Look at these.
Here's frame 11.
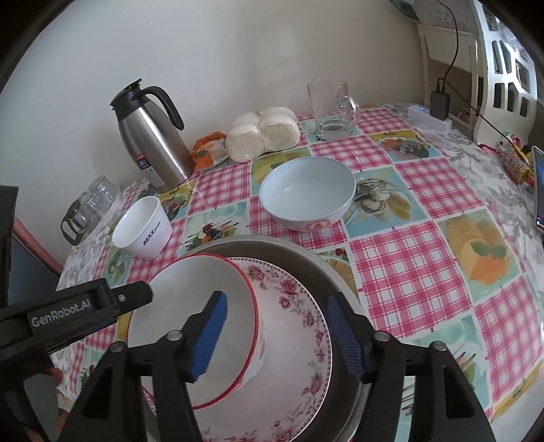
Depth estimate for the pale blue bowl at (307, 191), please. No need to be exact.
258 millimeters.
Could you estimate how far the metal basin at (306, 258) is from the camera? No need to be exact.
172 millimeters.
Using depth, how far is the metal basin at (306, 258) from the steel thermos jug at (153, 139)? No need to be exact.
411 millimeters.
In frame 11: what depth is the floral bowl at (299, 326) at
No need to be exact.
158 millimeters.
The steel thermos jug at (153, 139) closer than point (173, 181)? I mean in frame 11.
Yep.
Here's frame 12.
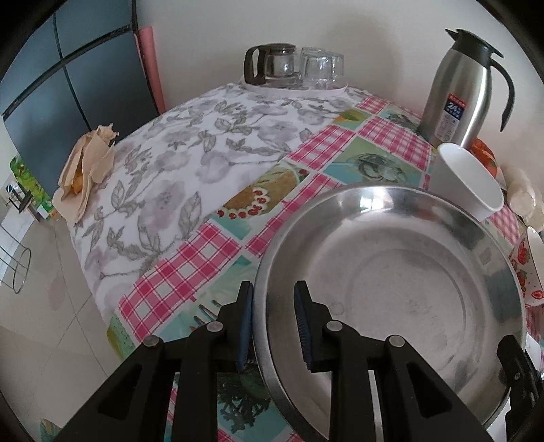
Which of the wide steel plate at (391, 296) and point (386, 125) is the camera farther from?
Point (386, 125).
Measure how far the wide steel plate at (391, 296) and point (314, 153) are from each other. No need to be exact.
193 millimeters.
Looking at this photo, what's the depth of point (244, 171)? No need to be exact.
235 millimeters.
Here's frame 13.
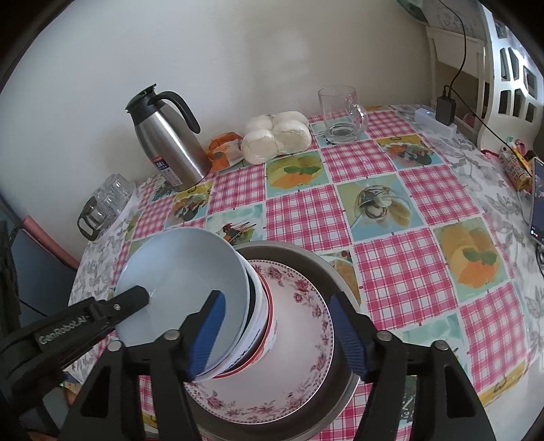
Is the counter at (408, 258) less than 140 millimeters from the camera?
Nope.
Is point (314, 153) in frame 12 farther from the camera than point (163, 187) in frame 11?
Nope.
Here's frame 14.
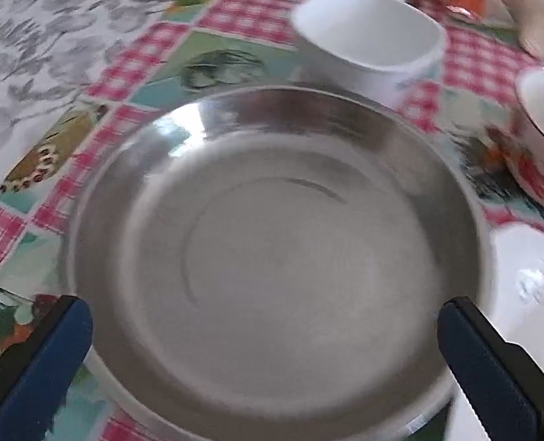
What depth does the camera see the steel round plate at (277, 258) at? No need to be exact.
236 millimeters.
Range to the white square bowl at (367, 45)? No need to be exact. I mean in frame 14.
328 millimeters.
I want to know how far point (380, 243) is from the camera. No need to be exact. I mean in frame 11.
223 millimeters.
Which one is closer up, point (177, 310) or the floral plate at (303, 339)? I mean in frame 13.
Point (177, 310).
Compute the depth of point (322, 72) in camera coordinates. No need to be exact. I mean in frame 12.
351 millimeters.
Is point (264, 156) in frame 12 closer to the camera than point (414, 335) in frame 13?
Nope.
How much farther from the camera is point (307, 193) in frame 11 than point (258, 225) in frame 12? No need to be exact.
65 millimeters.
